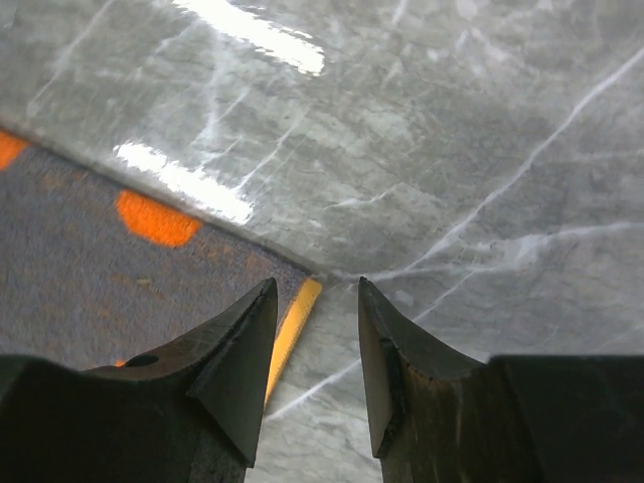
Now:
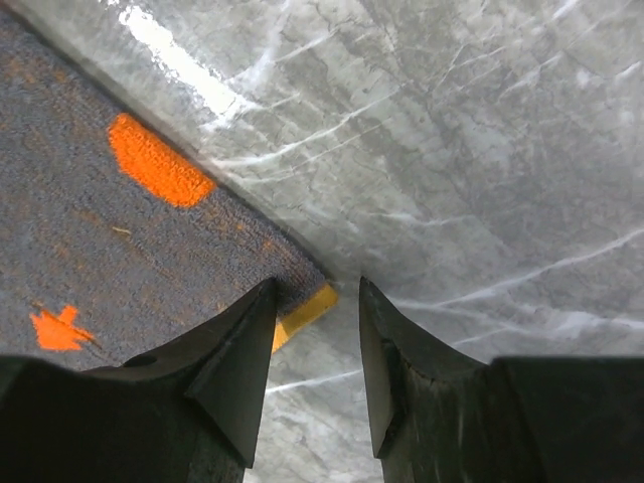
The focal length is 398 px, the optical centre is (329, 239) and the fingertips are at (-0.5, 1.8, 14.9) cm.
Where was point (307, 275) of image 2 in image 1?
[289, 274]
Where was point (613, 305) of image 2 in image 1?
[551, 220]
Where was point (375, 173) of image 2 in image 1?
[316, 175]
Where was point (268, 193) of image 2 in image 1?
[243, 218]
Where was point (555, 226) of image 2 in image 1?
[470, 169]
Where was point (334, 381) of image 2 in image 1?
[352, 371]
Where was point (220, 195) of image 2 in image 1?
[206, 229]
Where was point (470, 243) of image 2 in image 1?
[410, 205]
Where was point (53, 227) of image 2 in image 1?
[94, 295]
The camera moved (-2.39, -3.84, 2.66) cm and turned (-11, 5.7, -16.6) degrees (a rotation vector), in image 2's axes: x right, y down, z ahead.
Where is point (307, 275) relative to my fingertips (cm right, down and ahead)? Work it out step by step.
Same point in image 1: (289, 274)
Lens distortion: small
Corrected for the turn = (289, 274) rotated by (11, -5.7, 16.6) degrees = (251, 179)
Parallax in y = 179 - 275 = -96 px
Pixels from centre = 179 - 239 = -60 px
Depth = (focal length * move down - pixels from centre * move ahead) / parallax = (398 * (-3.84) - (-60) * 2.66) / (-96) = (-1528.32 - (-159.6)) / (-96) = -1368.72 / (-96) = 14.3 cm
Right of the camera = (x - centre x) * depth / focal length = (307 - 329) * 14.3 / 398 = -0.8 cm
Down from the camera = (y - centre y) * depth / focal length = (275 - 239) * 14.3 / 398 = 1.3 cm
Offset = (right, down, depth) - fingertips = (-0.8, 1.3, 14.3) - (-0.5, 1.8, 14.9) = (-0.3, -0.5, -0.6) cm
Between the fingers? yes
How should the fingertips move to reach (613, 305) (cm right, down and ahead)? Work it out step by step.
Same point in image 1: (551, 220)
Lens distortion: small
Corrected for the turn = (551, 220) rotated by (11, -5.7, 16.6) degrees = (511, 203)
Parallax in x = 511 - 613 = -102 px
Pixels from centre = 511 - 329 = 182 px
Depth = (focal length * move right - pixels from centre * move ahead) / parallax = (398 * (-2.39) - 182 * 2.66) / (-102) = (-951.22 - 484.12) / (-102) = -1435.34 / (-102) = 14.1 cm
Right of the camera: about 10.2 cm
Down from the camera: about 2.4 cm
Offset = (right, down, depth) - fingertips = (10.2, 2.4, 14.1) - (-0.5, 1.8, 14.9) = (10.7, 0.6, -0.8) cm
Between the fingers? no
